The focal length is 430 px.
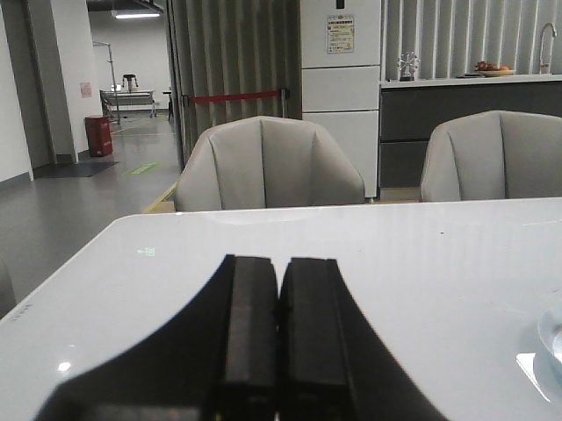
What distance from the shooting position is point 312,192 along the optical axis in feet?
3.80

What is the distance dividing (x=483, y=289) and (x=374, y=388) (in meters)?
0.55

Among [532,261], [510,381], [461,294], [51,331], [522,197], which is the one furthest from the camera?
[522,197]

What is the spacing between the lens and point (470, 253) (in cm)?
65.8

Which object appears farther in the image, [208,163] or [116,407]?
[208,163]

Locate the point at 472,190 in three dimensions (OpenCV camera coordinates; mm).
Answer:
(474, -1, 1074)

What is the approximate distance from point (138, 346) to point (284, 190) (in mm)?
1104

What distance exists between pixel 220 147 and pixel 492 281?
2.521ft

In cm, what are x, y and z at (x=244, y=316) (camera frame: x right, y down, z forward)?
(-0.8, 2.6, 8.9)

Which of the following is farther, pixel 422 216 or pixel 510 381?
pixel 422 216

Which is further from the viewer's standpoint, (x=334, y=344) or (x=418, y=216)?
(x=418, y=216)

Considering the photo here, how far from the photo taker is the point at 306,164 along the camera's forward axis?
3.818ft

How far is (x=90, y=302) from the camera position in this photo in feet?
1.83

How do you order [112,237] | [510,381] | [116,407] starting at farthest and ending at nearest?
[112,237]
[510,381]
[116,407]

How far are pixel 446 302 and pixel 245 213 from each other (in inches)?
18.31

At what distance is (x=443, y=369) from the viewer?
40.5cm

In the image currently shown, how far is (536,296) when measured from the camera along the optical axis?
53.1cm

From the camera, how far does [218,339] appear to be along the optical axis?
0.259 feet

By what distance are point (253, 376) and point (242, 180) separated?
3.613 ft

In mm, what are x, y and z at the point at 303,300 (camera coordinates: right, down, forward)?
(5, 24, 93)

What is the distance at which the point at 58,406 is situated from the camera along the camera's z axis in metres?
0.06

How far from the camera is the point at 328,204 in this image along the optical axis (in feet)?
3.69

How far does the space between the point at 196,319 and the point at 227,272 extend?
0.86 inches
